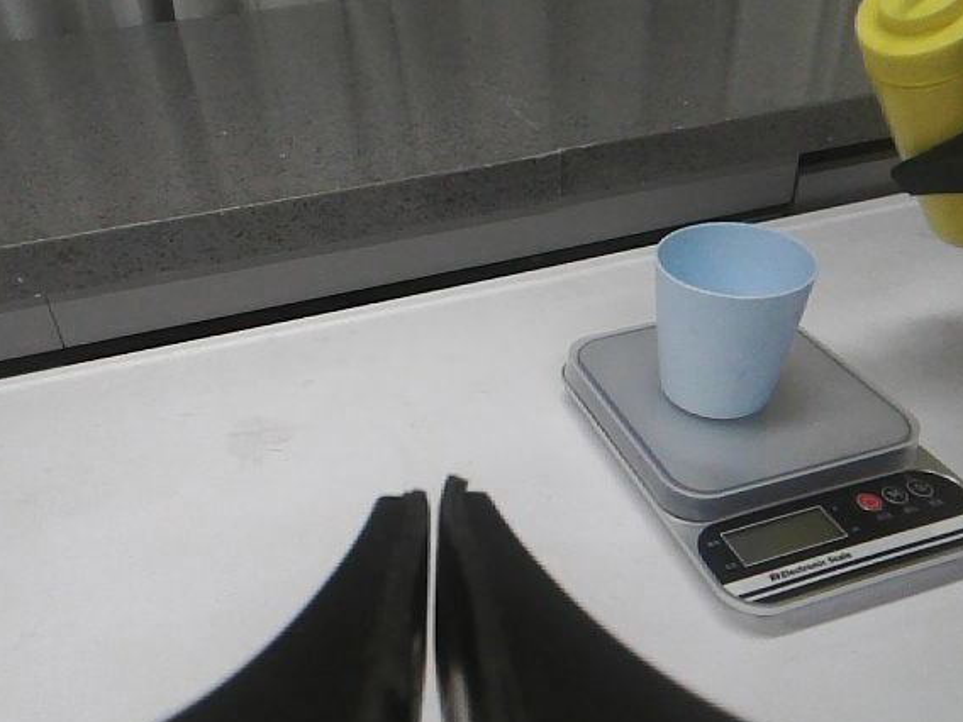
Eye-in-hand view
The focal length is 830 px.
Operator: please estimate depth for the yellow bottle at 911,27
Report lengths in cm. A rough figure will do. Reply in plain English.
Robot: The depth of the yellow bottle at 911,27 is 36 centimetres.
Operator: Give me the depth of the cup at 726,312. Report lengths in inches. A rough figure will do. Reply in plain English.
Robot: The cup at 726,312 lies at roughly 15 inches from the camera.
